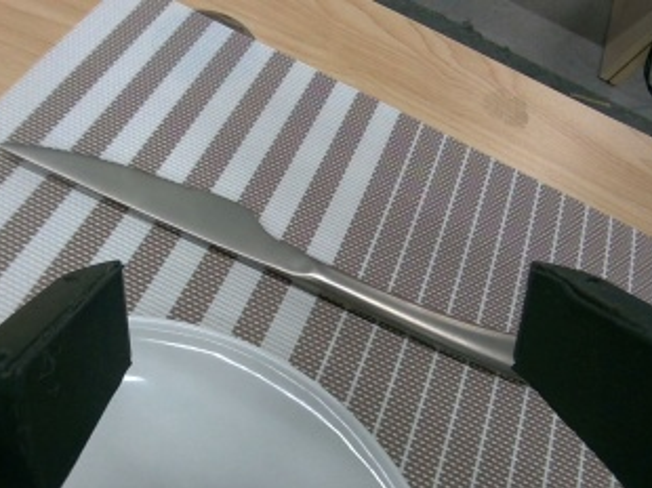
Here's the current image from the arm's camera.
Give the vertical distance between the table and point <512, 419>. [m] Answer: 0.000 m
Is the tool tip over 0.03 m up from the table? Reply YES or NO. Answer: YES
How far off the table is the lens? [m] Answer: 0.162 m
